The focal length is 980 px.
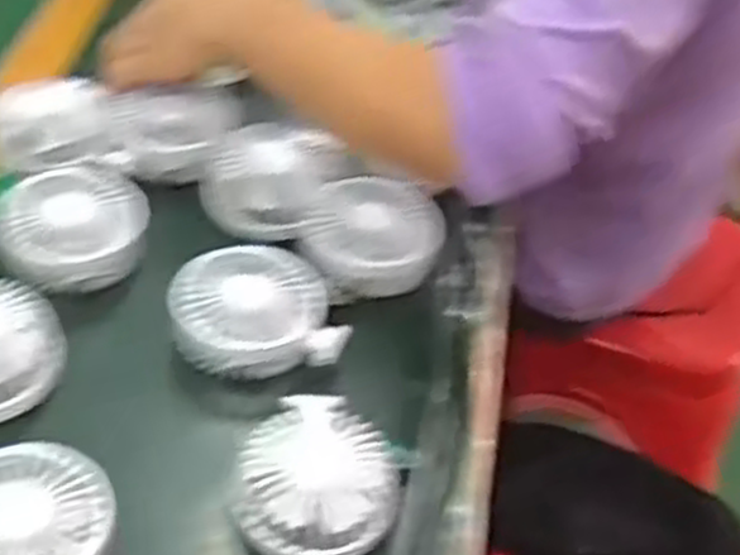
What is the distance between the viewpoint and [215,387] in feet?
2.008

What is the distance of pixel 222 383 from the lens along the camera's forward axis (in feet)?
2.020

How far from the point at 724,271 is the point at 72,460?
2.572ft

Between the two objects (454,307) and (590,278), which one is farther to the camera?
(590,278)

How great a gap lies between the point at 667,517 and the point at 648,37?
39.1 centimetres

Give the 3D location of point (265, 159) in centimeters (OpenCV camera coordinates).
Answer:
(-7.8, -8.5, 73.3)

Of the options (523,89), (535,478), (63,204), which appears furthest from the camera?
(535,478)

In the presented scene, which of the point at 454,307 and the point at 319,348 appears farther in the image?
the point at 454,307

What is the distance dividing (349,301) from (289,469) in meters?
0.174

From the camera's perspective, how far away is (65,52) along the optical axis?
35.02 inches

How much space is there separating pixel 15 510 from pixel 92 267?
0.669ft

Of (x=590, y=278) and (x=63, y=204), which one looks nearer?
(x=63, y=204)

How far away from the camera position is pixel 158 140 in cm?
73.2

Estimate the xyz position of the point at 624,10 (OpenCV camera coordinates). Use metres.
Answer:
(0.145, -0.151, 0.603)

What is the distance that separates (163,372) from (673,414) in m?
0.652

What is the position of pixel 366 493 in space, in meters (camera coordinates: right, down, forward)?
(-0.002, 0.119, 0.528)

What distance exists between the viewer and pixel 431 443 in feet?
2.028

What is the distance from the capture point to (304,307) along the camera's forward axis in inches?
24.98

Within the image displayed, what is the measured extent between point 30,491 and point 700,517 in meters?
0.559

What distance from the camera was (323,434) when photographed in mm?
553

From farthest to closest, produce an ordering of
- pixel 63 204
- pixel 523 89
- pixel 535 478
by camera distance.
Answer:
pixel 535 478, pixel 63 204, pixel 523 89

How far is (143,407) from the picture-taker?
0.589m

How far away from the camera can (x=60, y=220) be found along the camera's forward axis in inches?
25.50
